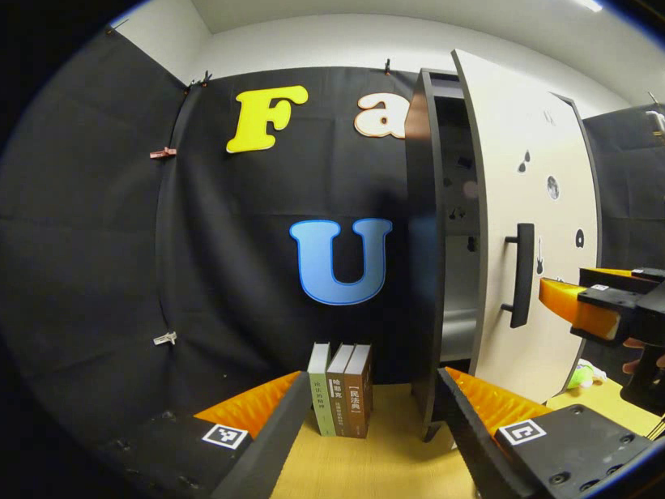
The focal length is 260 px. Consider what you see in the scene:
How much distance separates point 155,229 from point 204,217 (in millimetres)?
188

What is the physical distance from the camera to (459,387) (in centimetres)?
10.5

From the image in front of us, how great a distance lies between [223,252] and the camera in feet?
2.647

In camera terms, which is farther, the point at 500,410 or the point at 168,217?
the point at 168,217

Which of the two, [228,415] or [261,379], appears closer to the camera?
[228,415]

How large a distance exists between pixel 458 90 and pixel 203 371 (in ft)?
4.019

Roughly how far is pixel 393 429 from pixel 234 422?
2.228ft

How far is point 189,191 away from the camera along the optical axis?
778 millimetres

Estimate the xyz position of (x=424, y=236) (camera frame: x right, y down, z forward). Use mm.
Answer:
(178, -30, 478)

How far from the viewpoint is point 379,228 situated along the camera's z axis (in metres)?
0.818

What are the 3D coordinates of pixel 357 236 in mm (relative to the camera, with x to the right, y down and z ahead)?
(79, -49, 822)

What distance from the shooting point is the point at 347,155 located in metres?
0.809

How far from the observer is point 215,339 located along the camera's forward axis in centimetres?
80.5

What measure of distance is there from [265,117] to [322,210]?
44.4cm

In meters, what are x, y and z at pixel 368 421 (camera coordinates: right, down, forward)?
(0.080, 0.538, 0.560)

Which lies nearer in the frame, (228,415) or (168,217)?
(228,415)

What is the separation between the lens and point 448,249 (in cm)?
68.3

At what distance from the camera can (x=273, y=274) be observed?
826mm

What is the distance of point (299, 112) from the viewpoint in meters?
0.797

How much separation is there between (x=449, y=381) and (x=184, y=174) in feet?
3.164

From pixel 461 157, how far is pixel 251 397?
0.814 meters
